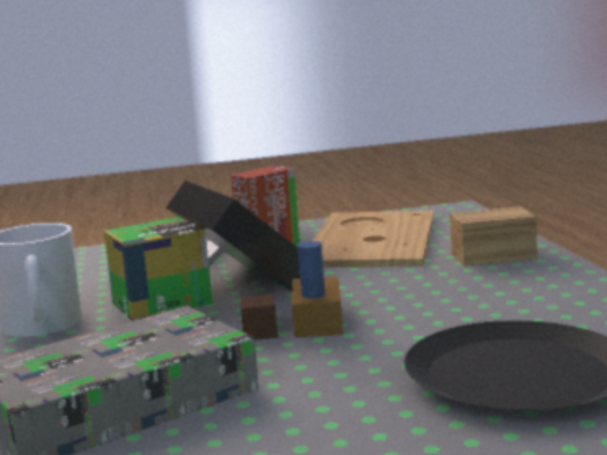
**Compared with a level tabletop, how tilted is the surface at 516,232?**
90 degrees

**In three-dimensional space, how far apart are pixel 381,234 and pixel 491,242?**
15 centimeters

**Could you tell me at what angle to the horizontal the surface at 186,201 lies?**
46 degrees

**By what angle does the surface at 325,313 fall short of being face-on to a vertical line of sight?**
90 degrees

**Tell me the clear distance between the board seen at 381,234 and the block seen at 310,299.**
12 centimeters

